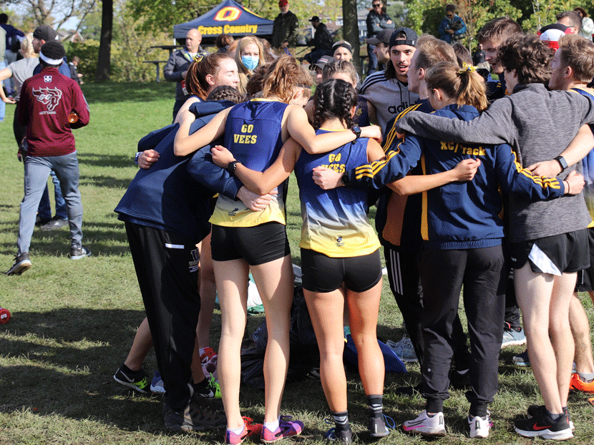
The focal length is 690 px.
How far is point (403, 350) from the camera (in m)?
4.547
